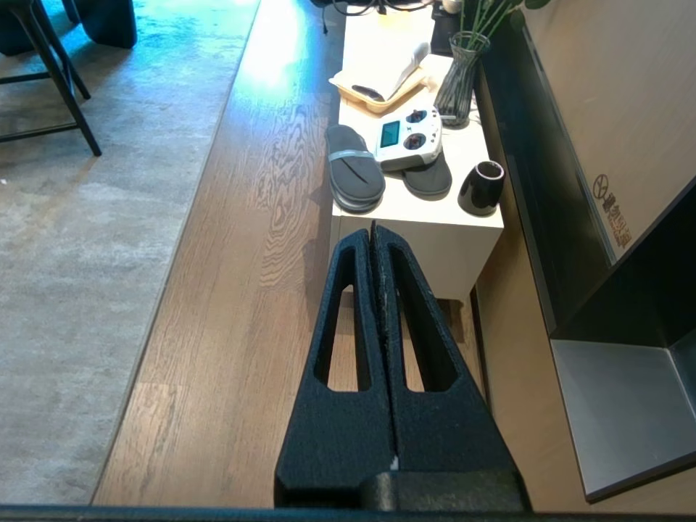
Given the brown wood-grain floor at (230,325) and the surface at (69,77), return the one closer to the camera. Answer: the brown wood-grain floor at (230,325)
